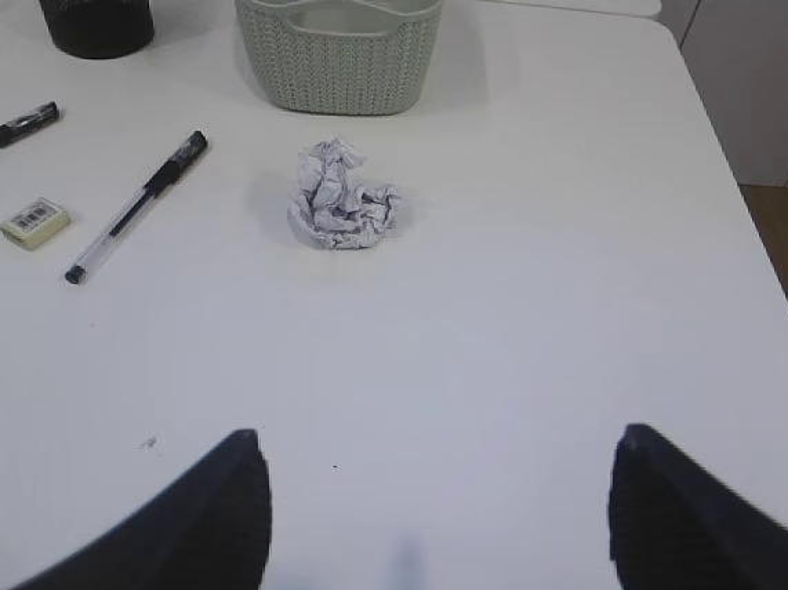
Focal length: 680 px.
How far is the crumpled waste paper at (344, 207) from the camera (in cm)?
42.9
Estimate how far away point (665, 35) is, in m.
0.67
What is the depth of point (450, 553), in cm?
32.9
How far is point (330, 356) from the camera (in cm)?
39.2
